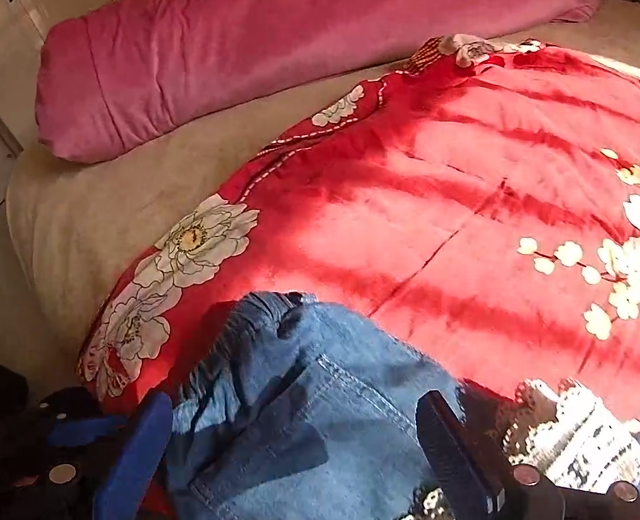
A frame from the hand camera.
1. Work out how far point (224,12) is from the camera's viewpoint. In millimeters, please. Just the number.
447
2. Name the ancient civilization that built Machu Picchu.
Machu Picchu was built by the Inca civilization in the 15th century.
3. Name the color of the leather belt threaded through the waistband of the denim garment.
There is no belt; the waistband is gathered.
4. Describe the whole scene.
A blue denim garment with a gathered waistband lies on a bright red blanket decorated with pale flowers, with some black and white lacy fabric beside it. Behind the blanket are a beige padded surface and a long pink cushion. Sunlight falls across the blanket, and two dark gripper jaws reach in from the bottom of the view.
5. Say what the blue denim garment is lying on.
The blue denim garment is lying on a red floral blanket.
6. Work out which of point (233,15) and the pants near (284,473) is closer to the camera.
pants near (284,473)
7. Is it more than 300 mm from the camera to point (273,111)? Write 1 for yes and 0 for no.
1
